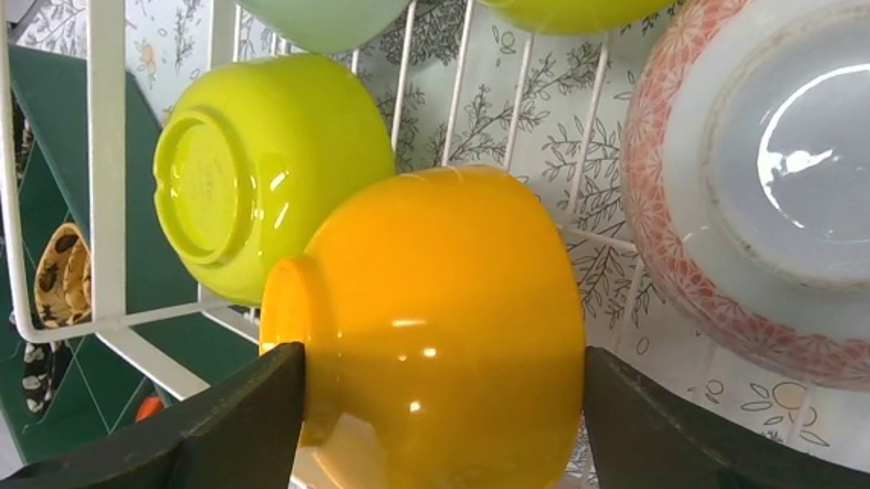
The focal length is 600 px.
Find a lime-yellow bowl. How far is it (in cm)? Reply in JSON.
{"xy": [271, 140], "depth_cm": 20.7}
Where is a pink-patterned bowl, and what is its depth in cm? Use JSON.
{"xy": [786, 156], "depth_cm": 10.5}
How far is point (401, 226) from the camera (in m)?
0.15
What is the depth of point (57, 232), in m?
0.37
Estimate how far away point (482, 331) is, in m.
0.13
